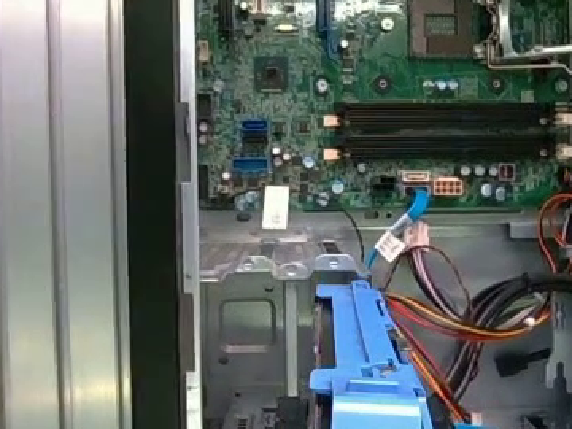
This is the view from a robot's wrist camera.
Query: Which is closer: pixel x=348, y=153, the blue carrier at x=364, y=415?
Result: The blue carrier at x=364, y=415
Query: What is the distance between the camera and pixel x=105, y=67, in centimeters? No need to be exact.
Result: 42 centimeters
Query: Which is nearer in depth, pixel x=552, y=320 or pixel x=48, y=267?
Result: Pixel x=552, y=320
